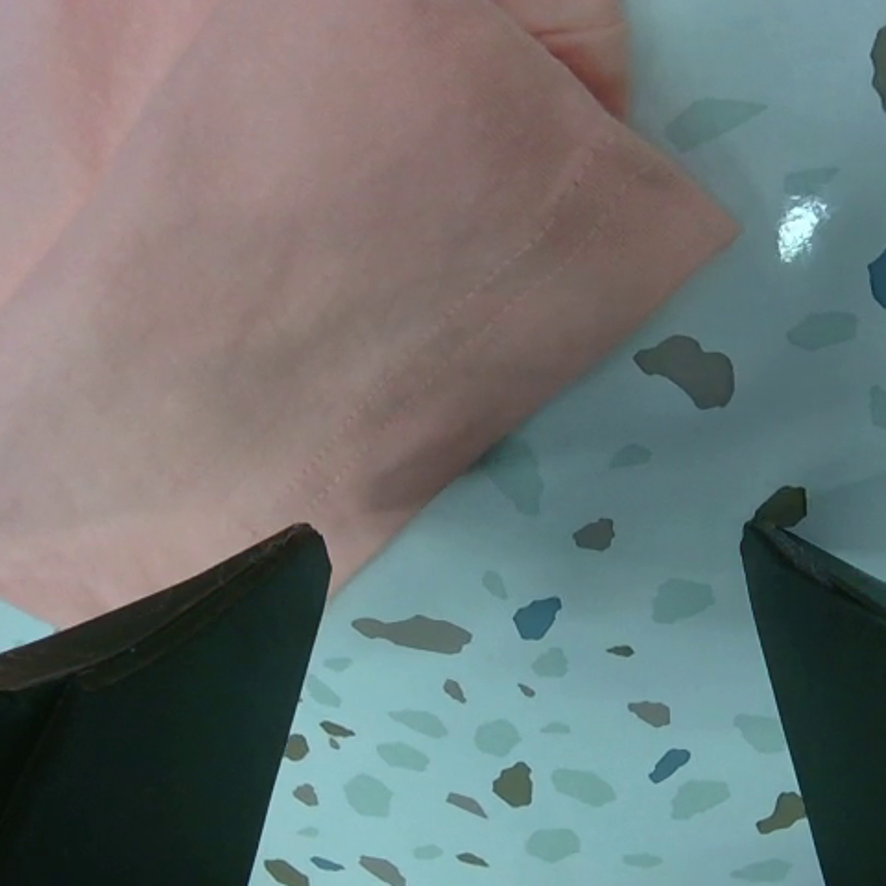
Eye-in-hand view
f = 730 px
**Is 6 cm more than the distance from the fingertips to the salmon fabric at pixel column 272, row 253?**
No.

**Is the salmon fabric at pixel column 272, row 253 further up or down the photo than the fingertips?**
Up.

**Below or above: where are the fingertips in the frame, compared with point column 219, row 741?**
Above.

